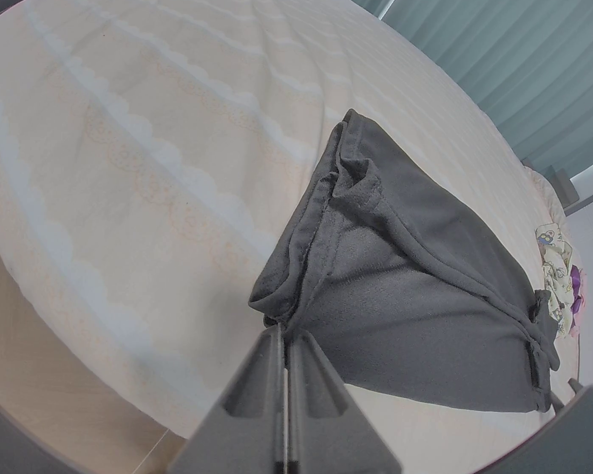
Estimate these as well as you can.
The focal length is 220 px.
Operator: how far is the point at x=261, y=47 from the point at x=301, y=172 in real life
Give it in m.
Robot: Best guess: 0.177 m.
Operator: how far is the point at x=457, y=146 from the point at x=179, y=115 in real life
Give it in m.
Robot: Best guess: 0.446 m.
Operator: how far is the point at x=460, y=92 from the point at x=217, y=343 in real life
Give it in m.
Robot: Best guess: 1.209 m.
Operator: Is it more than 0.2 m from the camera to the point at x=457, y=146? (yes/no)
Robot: Yes
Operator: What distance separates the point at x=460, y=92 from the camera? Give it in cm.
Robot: I'd say 72.7 cm.
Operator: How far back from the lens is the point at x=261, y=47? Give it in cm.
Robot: I'd estimate 19.4 cm.
